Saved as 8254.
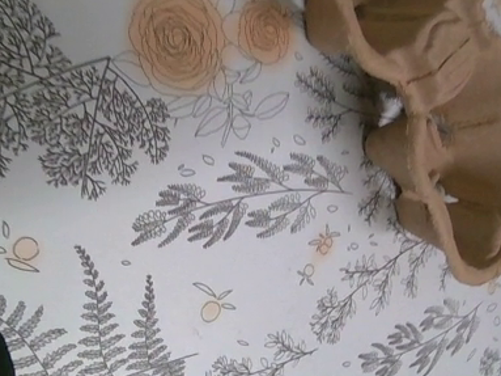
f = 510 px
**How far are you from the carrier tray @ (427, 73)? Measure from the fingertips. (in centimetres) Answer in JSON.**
{"estimate_cm": 15.4}

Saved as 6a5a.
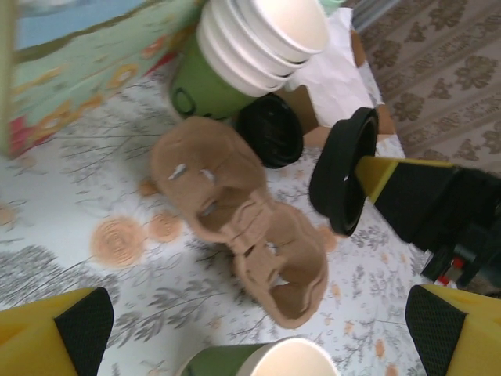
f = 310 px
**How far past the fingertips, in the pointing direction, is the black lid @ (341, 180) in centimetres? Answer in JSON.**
{"estimate_cm": 9.7}

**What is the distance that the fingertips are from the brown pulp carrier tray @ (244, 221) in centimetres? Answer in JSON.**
{"estimate_cm": 17.8}

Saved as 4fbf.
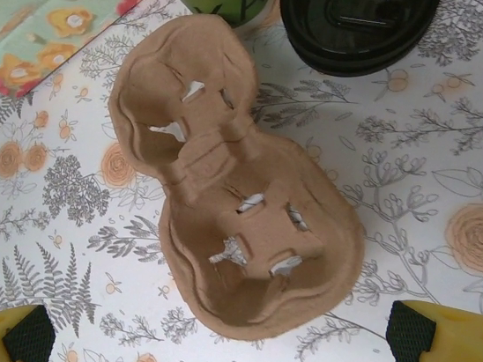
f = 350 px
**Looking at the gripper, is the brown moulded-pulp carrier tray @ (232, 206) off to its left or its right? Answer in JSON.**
{"estimate": "right"}

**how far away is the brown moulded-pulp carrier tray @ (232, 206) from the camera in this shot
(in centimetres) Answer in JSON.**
{"estimate_cm": 23.7}

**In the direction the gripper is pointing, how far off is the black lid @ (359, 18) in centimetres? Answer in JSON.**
{"estimate_cm": 16.9}

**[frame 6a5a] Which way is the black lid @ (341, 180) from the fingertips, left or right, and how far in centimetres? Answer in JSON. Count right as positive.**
{"right_cm": 5.1}

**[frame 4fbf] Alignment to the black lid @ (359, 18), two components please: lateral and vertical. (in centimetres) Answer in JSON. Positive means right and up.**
{"right_cm": 8.9, "up_cm": 7.8}

